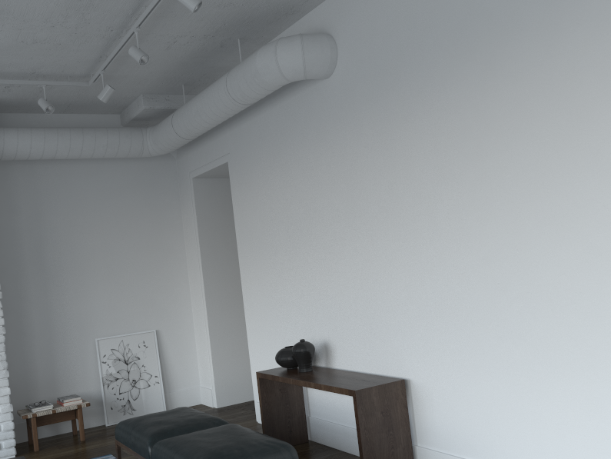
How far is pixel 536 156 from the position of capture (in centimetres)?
334

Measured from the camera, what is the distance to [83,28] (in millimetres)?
4796

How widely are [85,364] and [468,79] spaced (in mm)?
4956

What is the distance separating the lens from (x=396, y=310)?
4.37m

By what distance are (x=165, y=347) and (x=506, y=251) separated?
4700mm

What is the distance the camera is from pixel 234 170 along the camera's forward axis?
20.7 ft

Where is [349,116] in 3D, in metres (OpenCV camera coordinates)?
(0.30, -0.77, 4.66)

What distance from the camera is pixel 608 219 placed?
9.92 feet

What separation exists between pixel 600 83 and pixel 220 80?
3.14 metres

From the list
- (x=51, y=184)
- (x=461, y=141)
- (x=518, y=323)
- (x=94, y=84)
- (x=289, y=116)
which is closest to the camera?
(x=518, y=323)

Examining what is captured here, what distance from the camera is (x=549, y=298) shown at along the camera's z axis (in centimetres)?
333

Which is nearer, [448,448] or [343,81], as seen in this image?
[448,448]

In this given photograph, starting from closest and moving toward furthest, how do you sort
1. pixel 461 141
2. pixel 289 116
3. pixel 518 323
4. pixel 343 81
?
pixel 518 323 → pixel 461 141 → pixel 343 81 → pixel 289 116

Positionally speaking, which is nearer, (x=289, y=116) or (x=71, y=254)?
(x=289, y=116)

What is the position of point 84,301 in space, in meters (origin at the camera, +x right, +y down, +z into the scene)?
(-2.26, 0.74, 6.94)

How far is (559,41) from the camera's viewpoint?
3176 millimetres

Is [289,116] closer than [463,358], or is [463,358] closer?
[463,358]

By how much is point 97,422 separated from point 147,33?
3.98m

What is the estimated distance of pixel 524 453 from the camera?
139 inches

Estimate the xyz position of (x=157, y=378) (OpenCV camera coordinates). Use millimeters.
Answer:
(-1563, 1578, 7164)

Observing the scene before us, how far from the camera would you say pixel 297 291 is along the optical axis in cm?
545

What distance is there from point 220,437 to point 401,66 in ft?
8.01

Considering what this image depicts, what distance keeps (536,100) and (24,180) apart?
5.22 meters
